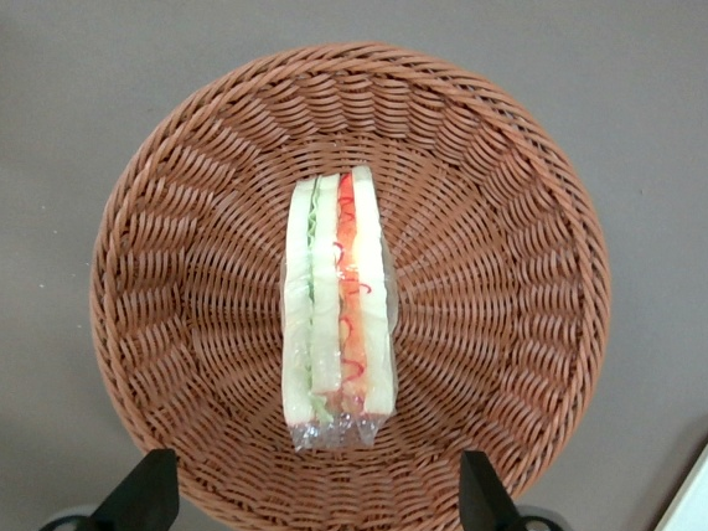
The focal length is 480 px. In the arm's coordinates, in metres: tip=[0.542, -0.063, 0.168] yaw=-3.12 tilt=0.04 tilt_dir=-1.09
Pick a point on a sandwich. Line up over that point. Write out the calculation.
Sandwich: pixel (336, 310)
Going straight down, the gripper lands at: (329, 420)
Gap right in the image ≈ 0.002 m
Gap up in the image ≈ 0.042 m
Image right, in the arm's axes = (cos(yaw), sin(yaw)) = (cos(-3.12), sin(-3.12)) = (-1.000, -0.022)
Image up, in the arm's axes = (-sin(yaw), cos(yaw)) = (0.022, -1.000)
Move = gap right × image right + gap up × image up = 0.002 × (-1.000, -0.022) + 0.042 × (0.022, -1.000) = (-0.001, -0.042) m
Target = tip + move = (0.542, -0.063) + (-0.001, -0.042) = (0.541, -0.105) m
Length of the move = √((-0.001)² + (-0.042)²) = 0.042 m
Lined up already (within 0.02 m)? 0.042 ≥ 0.02, so no
